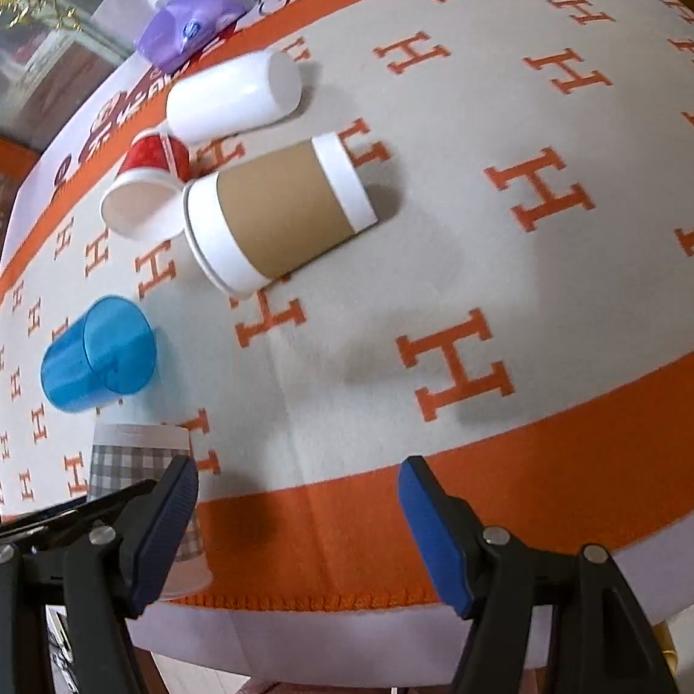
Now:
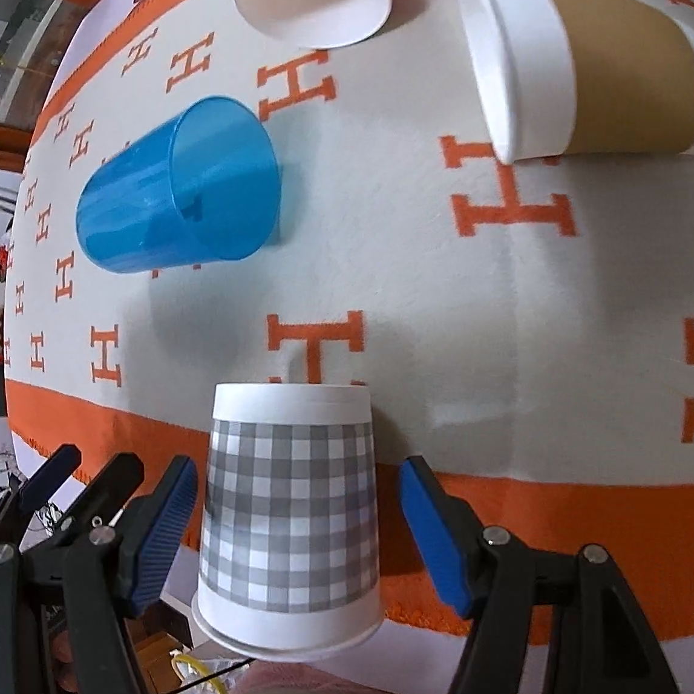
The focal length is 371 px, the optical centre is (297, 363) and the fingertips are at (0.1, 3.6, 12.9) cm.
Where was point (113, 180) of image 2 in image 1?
[64, 348]
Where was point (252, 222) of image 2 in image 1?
[139, 368]
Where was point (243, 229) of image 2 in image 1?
[134, 373]
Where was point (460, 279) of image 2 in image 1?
[247, 373]
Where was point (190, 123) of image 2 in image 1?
[91, 319]
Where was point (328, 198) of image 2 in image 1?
[179, 343]
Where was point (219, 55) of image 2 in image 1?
[113, 248]
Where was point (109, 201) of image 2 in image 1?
[63, 363]
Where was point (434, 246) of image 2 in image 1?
[232, 358]
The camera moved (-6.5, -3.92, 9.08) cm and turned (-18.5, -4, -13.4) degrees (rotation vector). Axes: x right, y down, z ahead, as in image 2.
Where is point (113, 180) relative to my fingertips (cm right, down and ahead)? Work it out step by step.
In image 1: (64, 348)
Lens distortion: too large to triangulate
Depth ≈ 13.6 cm
Right of the camera ≈ -8.2 cm
Down from the camera ≈ -8.2 cm
From the fingertips = (right, down, depth) − fingertips = (-8.2, -8.2, 13.6) − (0.1, 3.6, 12.9) = (-8.3, -11.8, 0.7) cm
Would the fingertips close on that exact spot? no
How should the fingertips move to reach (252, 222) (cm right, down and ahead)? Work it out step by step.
In image 1: (139, 368)
Lens distortion: too large to triangulate
Depth ≈ 14.8 cm
Right of the camera ≈ -1.9 cm
Down from the camera ≈ -5.9 cm
From the fingertips = (right, down, depth) − fingertips = (-1.9, -5.9, 14.8) − (0.1, 3.6, 12.9) = (-2.0, -9.5, 1.9) cm
Would the fingertips close on that exact spot? no
